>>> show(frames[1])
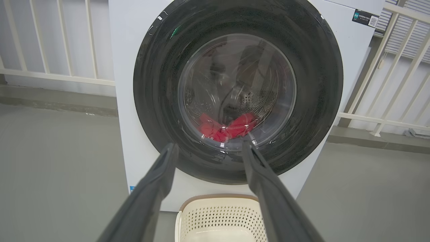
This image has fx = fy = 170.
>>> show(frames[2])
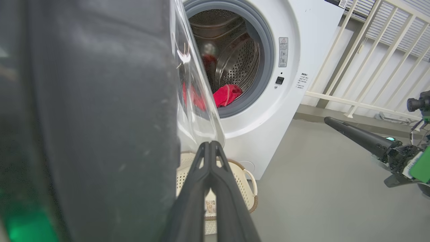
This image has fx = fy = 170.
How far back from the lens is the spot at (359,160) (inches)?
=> ~40.6 inches.
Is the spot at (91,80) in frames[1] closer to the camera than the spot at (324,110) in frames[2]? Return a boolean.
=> True
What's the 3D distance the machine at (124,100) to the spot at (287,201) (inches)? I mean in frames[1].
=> ~16.0 inches.
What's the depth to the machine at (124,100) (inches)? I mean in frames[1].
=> ~15.1 inches.
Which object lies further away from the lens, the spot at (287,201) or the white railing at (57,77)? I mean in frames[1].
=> The white railing at (57,77).
